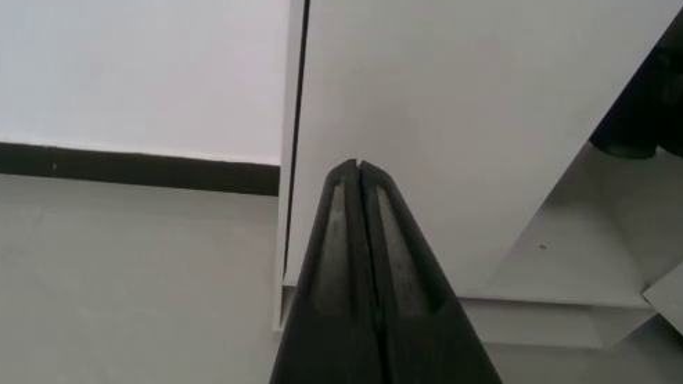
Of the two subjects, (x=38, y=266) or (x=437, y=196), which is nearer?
(x=437, y=196)

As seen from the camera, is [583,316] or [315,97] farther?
[583,316]

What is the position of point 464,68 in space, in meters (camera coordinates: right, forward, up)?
(0.076, 0.281, 0.076)

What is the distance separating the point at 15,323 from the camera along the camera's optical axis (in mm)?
489

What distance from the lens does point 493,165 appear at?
338 millimetres

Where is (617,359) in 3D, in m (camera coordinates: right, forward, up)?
(0.359, 0.594, -0.219)

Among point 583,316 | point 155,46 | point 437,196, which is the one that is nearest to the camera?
point 437,196

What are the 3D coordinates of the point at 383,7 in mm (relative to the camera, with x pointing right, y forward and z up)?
(23, 252, 103)

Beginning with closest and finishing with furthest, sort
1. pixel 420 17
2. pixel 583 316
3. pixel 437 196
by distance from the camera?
pixel 420 17 < pixel 437 196 < pixel 583 316

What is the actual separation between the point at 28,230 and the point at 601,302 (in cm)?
70.0

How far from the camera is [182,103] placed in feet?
1.808

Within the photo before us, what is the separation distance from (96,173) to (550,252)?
0.597m

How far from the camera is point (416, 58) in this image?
0.905 ft

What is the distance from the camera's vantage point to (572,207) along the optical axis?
570 mm

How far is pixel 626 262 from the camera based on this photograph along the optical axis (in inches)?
20.80

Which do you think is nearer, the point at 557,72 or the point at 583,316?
the point at 557,72

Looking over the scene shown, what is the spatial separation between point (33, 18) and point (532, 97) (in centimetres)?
51.1

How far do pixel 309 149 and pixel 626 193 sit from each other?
1.409 feet

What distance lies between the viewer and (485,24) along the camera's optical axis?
0.858 ft

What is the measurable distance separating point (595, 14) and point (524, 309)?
44.5 cm

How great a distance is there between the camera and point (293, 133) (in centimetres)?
31.0

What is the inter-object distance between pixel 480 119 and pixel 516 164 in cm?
5.2

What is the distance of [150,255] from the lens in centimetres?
56.6
